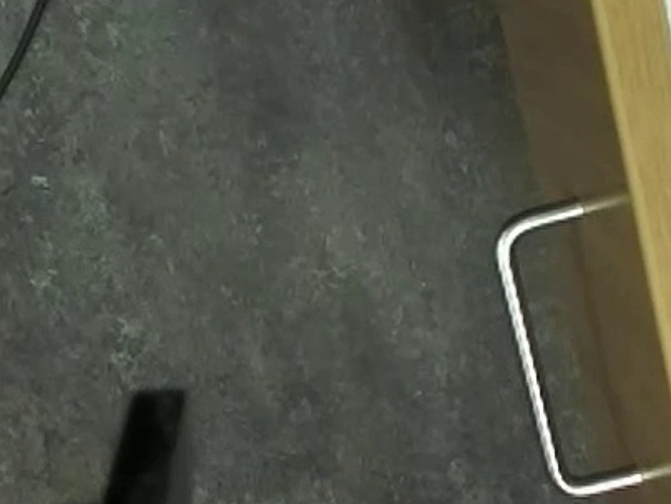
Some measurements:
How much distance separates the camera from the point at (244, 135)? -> 1.23 m.
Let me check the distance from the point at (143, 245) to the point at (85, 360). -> 0.15 m.
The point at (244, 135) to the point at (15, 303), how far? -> 0.30 m.
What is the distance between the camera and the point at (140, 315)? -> 1.28 m.
